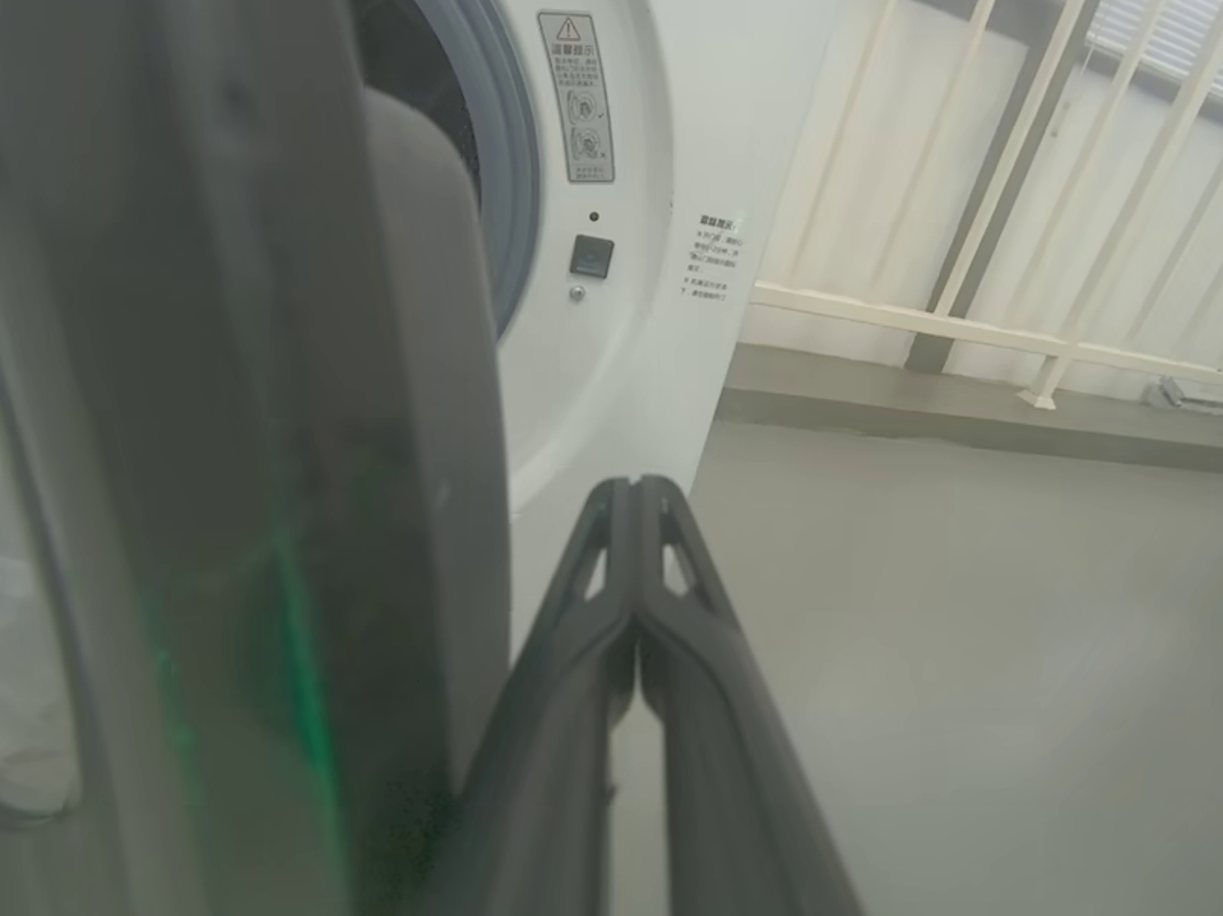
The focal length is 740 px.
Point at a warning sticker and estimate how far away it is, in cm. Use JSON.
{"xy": [566, 26], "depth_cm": 35.3}
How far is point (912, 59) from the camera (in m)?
1.290
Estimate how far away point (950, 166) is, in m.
1.421
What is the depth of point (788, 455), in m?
1.364
